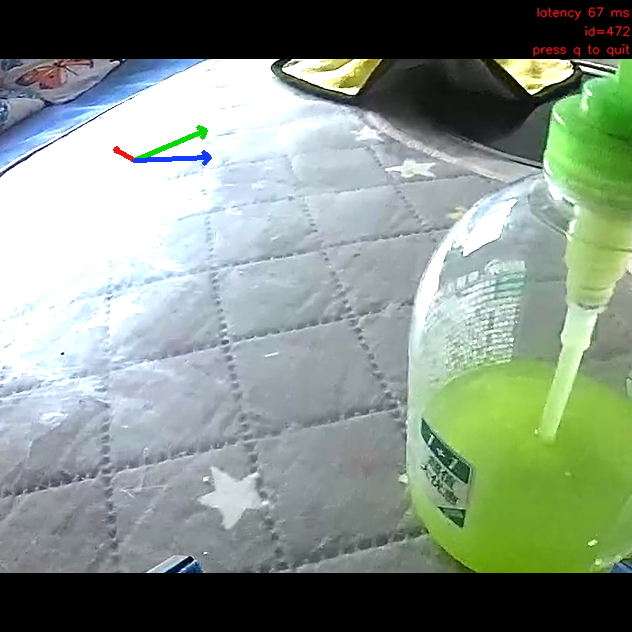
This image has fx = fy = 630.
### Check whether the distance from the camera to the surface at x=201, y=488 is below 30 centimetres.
Yep

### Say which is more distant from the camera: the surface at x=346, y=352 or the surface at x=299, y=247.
The surface at x=299, y=247

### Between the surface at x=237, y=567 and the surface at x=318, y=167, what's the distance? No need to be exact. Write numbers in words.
Twenty-six centimetres

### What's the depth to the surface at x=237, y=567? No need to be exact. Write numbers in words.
Eighteen centimetres

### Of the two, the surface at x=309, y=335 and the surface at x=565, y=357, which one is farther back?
The surface at x=309, y=335

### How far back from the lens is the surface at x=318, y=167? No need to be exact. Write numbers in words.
Thirty-seven centimetres

